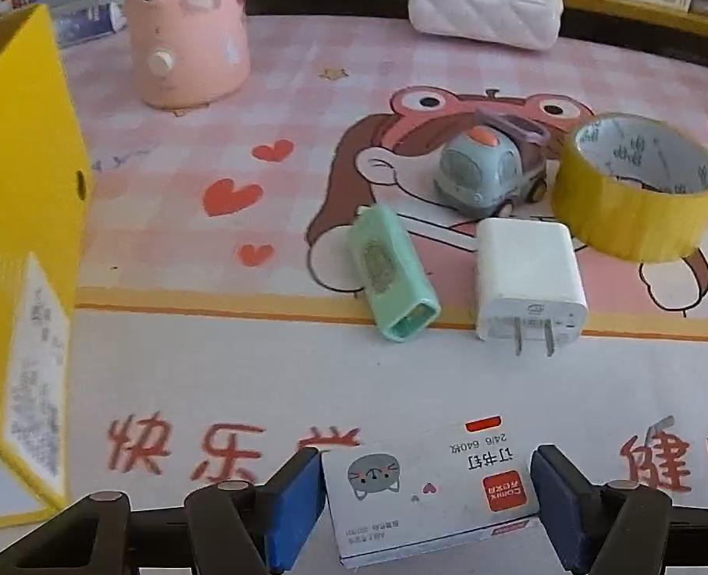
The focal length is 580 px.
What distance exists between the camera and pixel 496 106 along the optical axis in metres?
0.38

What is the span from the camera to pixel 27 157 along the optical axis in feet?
0.71

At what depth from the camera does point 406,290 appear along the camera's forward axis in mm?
226

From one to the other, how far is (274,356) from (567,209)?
162 millimetres

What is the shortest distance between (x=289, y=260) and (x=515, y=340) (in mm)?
111

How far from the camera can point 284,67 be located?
1.387 feet

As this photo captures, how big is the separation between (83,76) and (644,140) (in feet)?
1.43

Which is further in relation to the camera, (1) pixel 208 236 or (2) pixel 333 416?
(1) pixel 208 236

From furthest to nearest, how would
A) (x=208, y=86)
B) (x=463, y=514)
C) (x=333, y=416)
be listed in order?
(x=208, y=86) → (x=333, y=416) → (x=463, y=514)

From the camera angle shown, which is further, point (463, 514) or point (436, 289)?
point (436, 289)

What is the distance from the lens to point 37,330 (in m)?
0.20

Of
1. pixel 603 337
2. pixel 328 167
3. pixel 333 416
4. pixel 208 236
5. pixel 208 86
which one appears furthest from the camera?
pixel 208 86

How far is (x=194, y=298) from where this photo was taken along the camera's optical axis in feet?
0.84

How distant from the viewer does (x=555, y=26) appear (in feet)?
1.36

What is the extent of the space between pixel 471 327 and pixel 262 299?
9.1cm

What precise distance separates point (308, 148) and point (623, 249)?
186mm

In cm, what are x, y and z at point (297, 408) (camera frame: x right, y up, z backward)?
(-2.2, -4.5, -21.6)

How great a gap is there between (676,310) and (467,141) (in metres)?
0.13

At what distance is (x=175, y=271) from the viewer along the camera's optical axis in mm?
270

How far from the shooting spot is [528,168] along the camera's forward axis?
28.2 centimetres

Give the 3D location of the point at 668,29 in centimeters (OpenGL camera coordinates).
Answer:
(29.8, 26.0, -47.0)

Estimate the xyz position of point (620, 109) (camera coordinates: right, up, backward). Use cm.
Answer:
(19.0, 13.3, -37.9)

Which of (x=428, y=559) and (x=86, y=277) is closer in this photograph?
(x=428, y=559)
